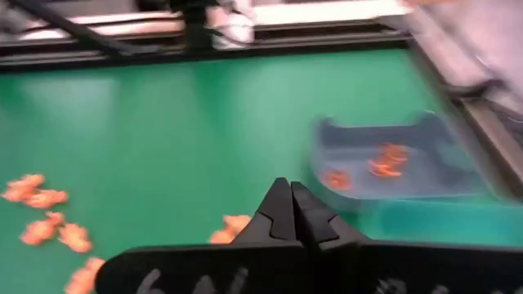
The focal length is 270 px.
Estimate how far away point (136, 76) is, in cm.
42.6
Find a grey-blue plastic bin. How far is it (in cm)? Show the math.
Location: (440, 175)
Endpoints: (312, 168), (461, 149)
Size in the image = √((461 − 312)² + (168 − 149)²) = 150 px
Physical size ≈ 16.2 cm
Depth = focal length × physical size ÷ size in the image = 270 × 16.2 ÷ 150 = 29.2 cm
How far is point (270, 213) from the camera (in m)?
0.075
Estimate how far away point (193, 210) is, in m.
0.300
